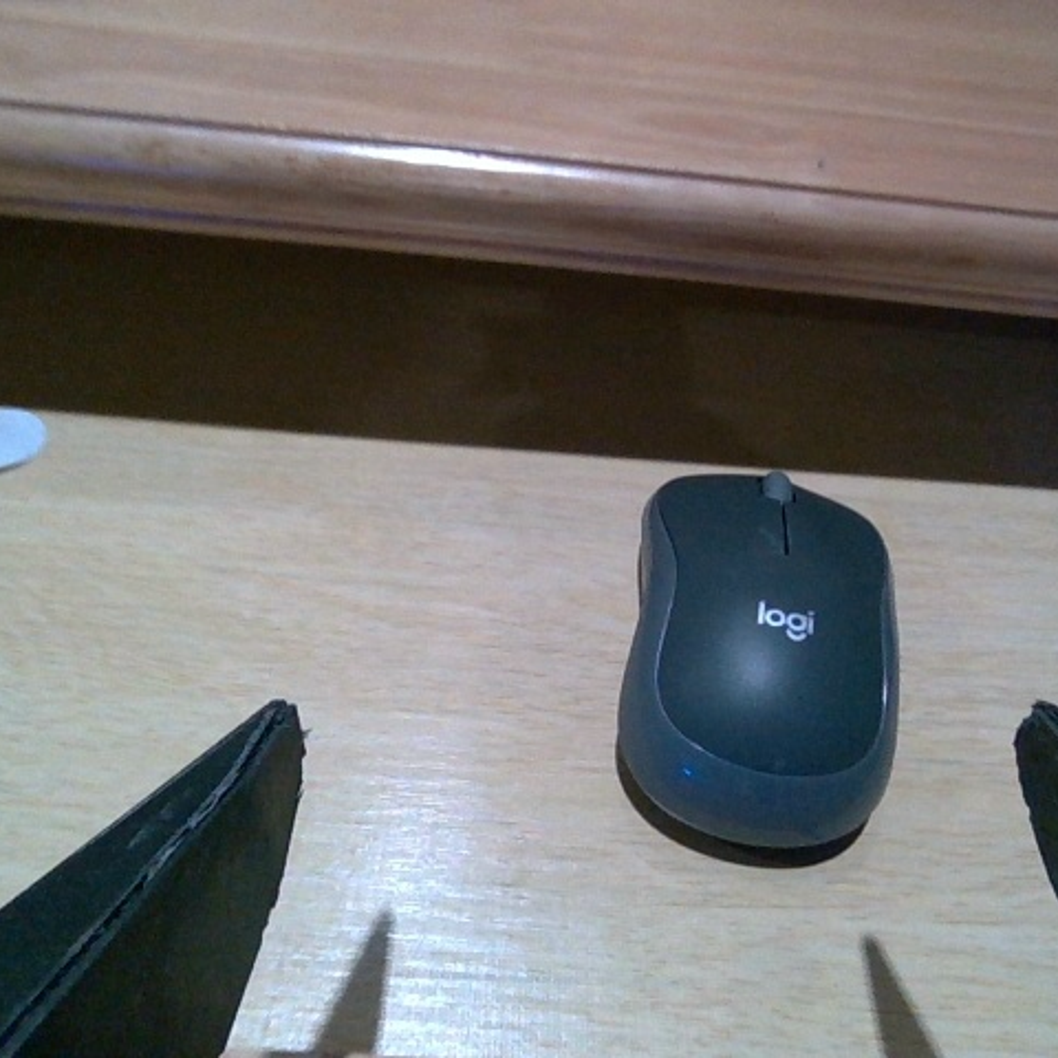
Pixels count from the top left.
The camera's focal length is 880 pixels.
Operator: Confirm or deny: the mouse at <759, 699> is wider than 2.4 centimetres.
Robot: Yes
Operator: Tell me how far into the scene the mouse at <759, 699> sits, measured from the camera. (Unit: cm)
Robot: Approximately 16.1 centimetres
